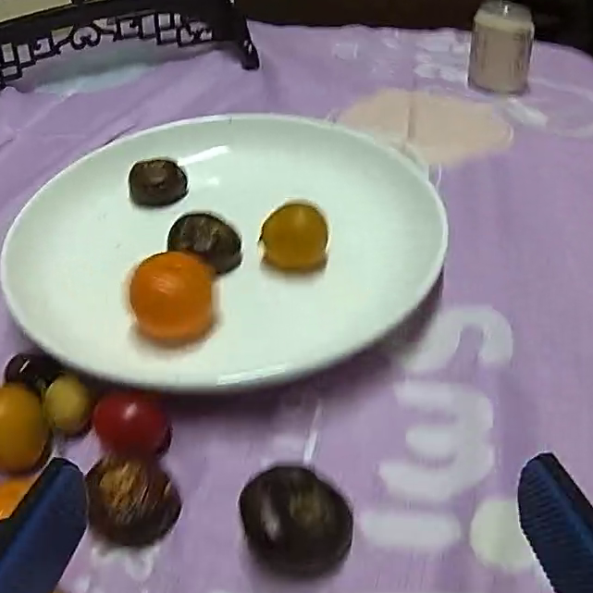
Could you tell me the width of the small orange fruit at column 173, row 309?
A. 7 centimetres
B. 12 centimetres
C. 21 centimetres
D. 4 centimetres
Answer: D.
